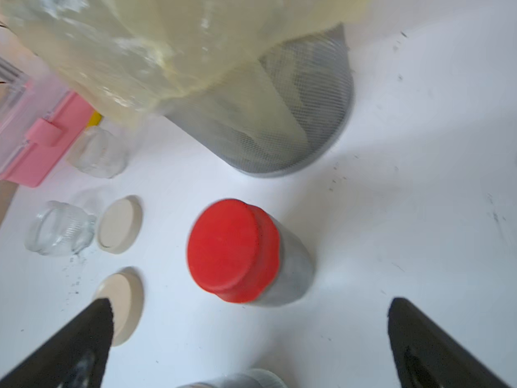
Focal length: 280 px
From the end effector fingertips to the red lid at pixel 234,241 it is 10.8 cm.
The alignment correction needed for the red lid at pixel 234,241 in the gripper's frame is 1.1 cm to the left and 5.3 cm down.
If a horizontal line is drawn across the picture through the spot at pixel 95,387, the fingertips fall above it.
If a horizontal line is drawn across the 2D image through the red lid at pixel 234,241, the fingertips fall below it.
